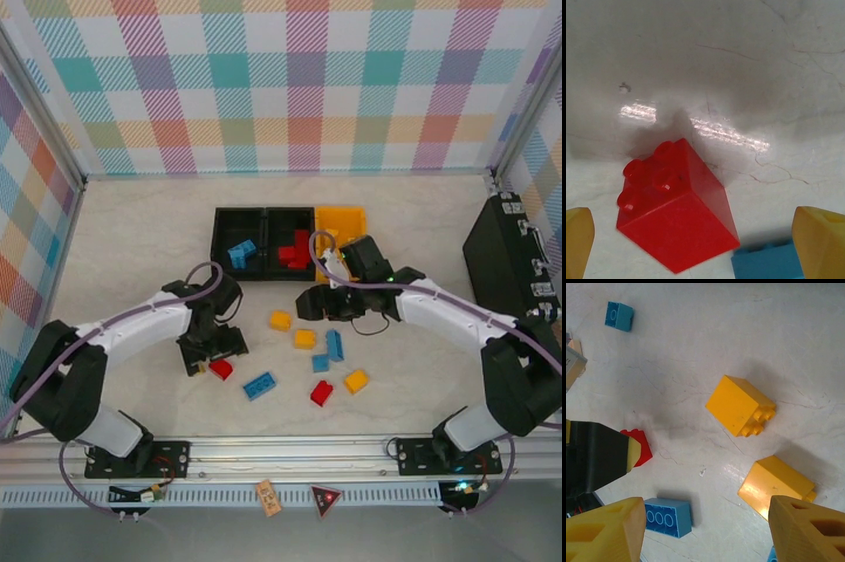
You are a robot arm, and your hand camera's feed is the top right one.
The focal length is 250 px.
To aim at the long blue lego @ (768, 263), where should the TCP go, across and up or down? In millimetres, please. Count right and up as positive.
=> (+43, -58)
How far across, left or right, is the red lego @ (675, 211) from the jaws? In millimetres, please. Count right as positive.
=> -6
find the forward offset of the long blue lego @ (768, 263) from the fingertips along the approach axis
In millimetres, please.
=> 24
in gripper frame, up/down to the red lego @ (675, 211)? In millimetres, please. Use signs: + is up.
=> +8
